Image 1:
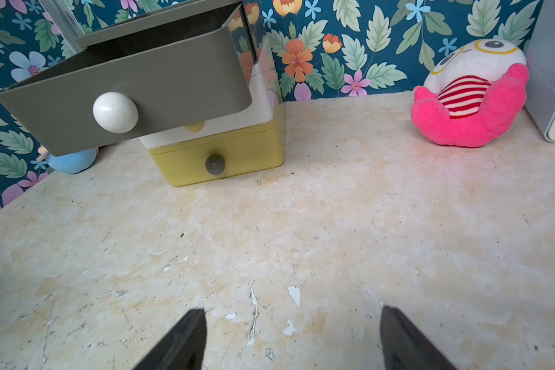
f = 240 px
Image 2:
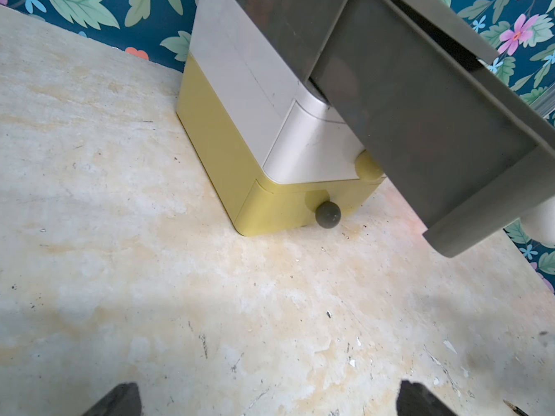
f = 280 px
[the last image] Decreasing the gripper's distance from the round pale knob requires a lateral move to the right.
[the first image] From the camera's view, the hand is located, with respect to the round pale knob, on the right.
